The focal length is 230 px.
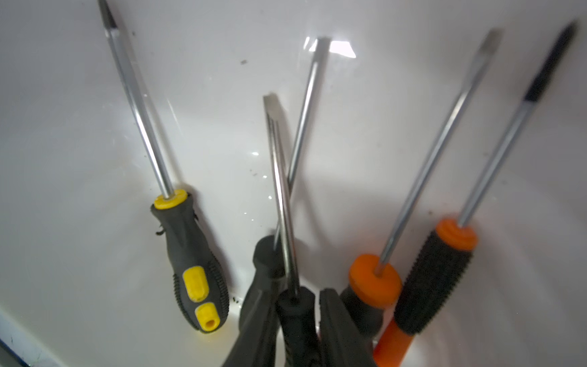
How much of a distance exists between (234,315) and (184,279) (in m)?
0.05

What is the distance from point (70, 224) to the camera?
92mm

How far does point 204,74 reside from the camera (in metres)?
0.08

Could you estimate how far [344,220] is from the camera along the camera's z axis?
9.5 centimetres

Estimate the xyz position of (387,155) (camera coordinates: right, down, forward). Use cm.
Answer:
(3.2, -0.9, 7.7)

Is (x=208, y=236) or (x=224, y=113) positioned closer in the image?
(x=224, y=113)

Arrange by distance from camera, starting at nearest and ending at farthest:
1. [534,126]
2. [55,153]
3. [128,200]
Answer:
[534,126] < [55,153] < [128,200]

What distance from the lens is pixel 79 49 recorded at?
0.08 metres

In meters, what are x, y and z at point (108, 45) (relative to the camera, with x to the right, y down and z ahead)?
(-0.072, -0.050, 0.087)

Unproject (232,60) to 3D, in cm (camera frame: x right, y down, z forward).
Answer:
(-2.1, -4.0, 7.8)

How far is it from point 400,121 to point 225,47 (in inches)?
2.48

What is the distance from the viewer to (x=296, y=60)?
0.07m

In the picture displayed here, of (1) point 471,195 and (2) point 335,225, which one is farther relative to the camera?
(2) point 335,225

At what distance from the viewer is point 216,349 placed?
13.6 cm

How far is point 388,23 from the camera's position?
0.06 meters

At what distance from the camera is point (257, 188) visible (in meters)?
0.10

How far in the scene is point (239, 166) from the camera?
0.10m

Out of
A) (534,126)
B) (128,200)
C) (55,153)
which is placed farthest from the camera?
(128,200)

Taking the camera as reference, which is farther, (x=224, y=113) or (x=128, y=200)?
(x=128, y=200)

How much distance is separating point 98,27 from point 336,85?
0.298ft

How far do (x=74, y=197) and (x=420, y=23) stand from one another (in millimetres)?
133

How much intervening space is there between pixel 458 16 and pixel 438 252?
0.07 meters

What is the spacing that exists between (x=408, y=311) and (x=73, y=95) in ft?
0.49
